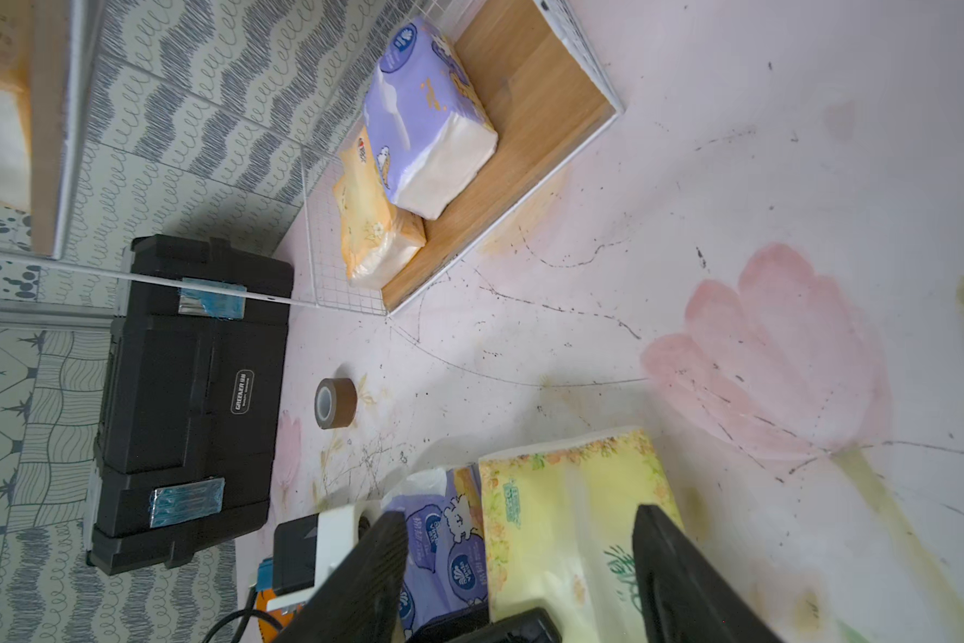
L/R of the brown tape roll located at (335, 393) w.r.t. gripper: Left.
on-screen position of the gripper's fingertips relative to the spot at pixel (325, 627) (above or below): Above.
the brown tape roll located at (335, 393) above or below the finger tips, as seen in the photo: Above.
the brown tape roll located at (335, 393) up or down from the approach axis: Down.
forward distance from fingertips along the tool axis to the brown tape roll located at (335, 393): 282 mm.
